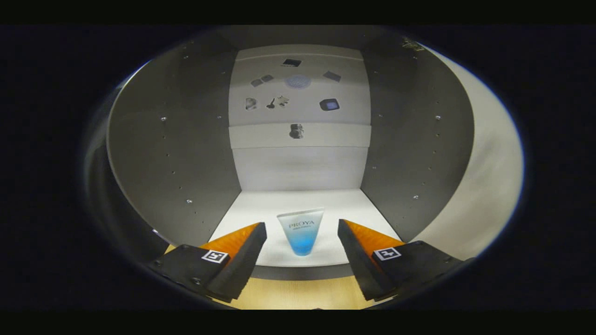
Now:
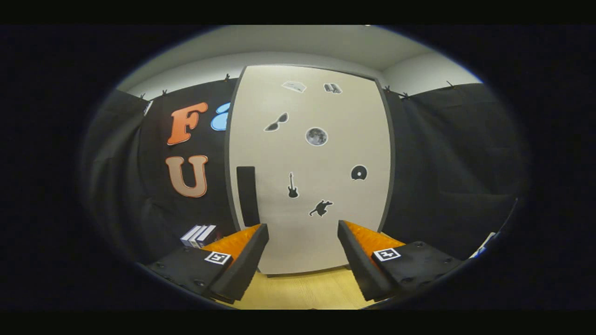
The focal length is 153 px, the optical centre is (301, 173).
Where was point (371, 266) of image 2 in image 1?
on the gripper
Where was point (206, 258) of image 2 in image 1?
on the gripper
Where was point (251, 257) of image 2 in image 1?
on the gripper
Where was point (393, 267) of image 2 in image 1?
on the gripper
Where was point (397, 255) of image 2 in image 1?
on the gripper
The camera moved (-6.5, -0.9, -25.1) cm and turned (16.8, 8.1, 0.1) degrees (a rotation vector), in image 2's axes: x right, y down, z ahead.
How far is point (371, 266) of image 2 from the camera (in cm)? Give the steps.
In image 1: it moves with the camera, so can't triangulate
Depth ≈ 6.5 cm
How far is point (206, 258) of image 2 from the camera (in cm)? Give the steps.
In image 1: it moves with the camera, so can't triangulate
Depth ≈ 6.4 cm
